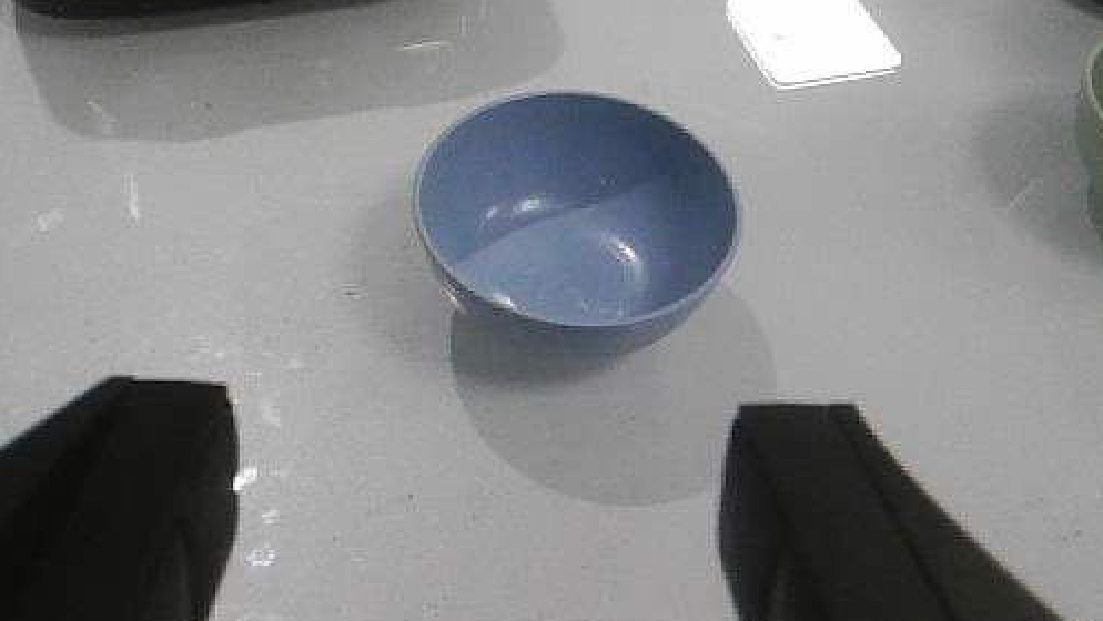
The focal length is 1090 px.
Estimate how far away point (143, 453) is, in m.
0.099
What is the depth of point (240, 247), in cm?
49.8
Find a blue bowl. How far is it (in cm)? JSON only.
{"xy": [573, 218], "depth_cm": 50.6}
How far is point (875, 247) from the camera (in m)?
0.510
